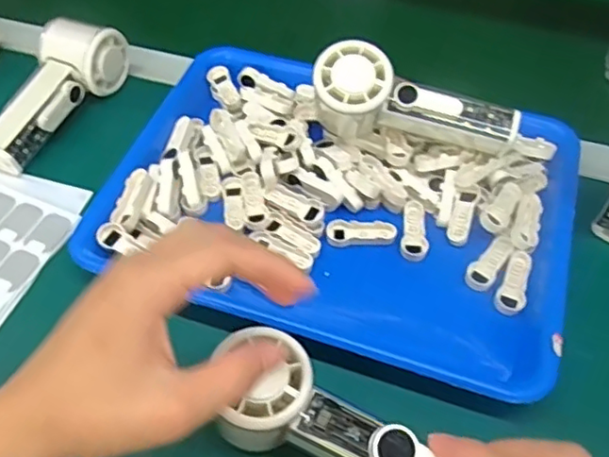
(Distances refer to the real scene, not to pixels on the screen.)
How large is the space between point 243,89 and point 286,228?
0.145m

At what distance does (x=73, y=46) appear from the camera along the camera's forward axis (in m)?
0.535

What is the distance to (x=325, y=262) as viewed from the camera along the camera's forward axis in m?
0.440

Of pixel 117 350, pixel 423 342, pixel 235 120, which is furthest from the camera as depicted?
pixel 235 120

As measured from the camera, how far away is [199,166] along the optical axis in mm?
483

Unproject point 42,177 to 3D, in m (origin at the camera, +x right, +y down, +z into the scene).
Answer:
(-0.222, -0.044, 0.515)

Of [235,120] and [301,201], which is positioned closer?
[301,201]

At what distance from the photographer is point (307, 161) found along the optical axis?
18.72 inches

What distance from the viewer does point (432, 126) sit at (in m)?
0.478

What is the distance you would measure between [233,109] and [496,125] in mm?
217

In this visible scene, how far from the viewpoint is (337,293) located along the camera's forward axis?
427 millimetres

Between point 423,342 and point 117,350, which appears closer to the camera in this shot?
point 117,350

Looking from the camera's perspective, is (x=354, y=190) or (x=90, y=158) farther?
(x=90, y=158)

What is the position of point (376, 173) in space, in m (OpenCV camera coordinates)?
(0.056, -0.043, 0.472)

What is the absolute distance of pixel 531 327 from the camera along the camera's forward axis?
40.1 centimetres

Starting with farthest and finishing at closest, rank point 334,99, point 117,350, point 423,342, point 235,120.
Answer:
point 235,120
point 334,99
point 423,342
point 117,350

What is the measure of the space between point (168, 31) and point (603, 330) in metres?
0.631

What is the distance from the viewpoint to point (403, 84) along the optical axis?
44.8 centimetres

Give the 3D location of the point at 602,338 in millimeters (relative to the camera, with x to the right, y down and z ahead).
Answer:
(222, 82, 451)

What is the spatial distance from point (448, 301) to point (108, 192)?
260mm

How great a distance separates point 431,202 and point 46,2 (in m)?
0.592

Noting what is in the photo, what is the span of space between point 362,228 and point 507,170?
0.125m

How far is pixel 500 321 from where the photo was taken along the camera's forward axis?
412 mm
